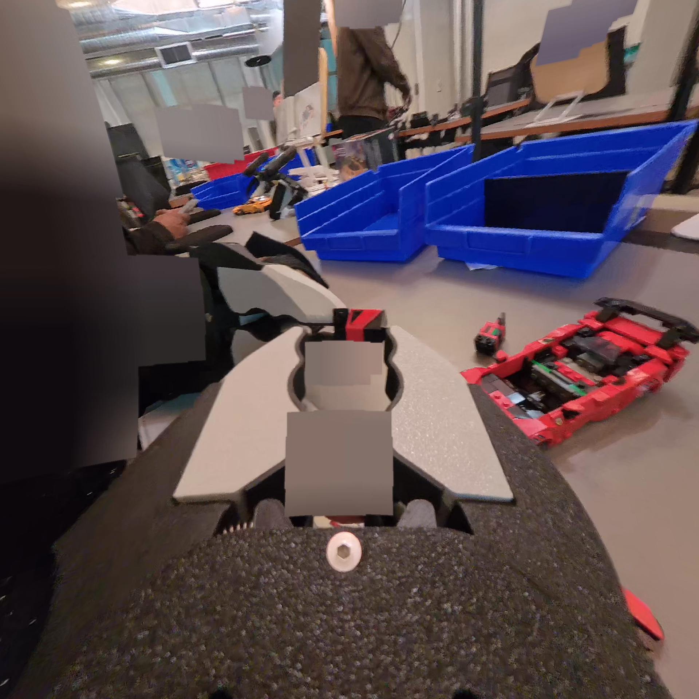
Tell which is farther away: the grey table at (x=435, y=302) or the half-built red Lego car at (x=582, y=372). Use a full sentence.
For the grey table at (x=435, y=302) versus the half-built red Lego car at (x=582, y=372), the deeper object is the grey table.
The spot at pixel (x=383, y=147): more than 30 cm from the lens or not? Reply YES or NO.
YES
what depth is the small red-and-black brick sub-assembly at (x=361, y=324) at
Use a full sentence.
From the lens, the small red-and-black brick sub-assembly at (x=361, y=324) is about 13.2 cm away.
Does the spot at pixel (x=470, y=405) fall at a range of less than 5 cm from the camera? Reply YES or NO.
NO
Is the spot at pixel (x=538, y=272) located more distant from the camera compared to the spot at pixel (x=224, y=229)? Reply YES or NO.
NO
